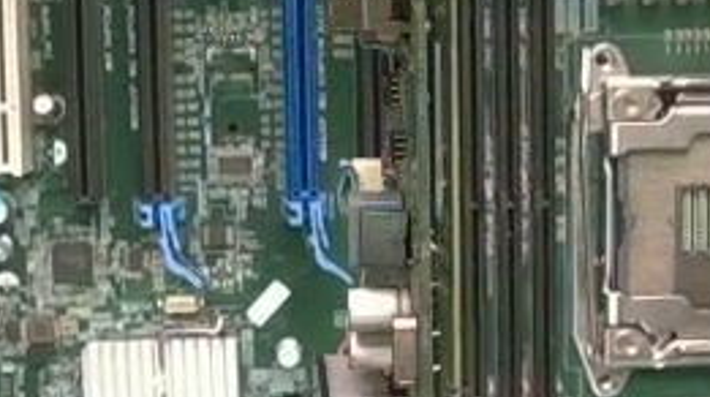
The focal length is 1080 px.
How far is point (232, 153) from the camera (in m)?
0.302
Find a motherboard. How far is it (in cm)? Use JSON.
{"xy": [686, 243], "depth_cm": 30.5}
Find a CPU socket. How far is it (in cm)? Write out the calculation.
Location: (705, 169)
Edges: (700, 78), (704, 366)
Span in the image = √((704 - 700)² + (366 - 78)²) = 288 px
Real span ≈ 8.2 cm
Distance = focal length × real span / span in the image = 1080 × 8.2 / 288 = 30.8 cm
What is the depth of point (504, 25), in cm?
29.9
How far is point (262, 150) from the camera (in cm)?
30.3
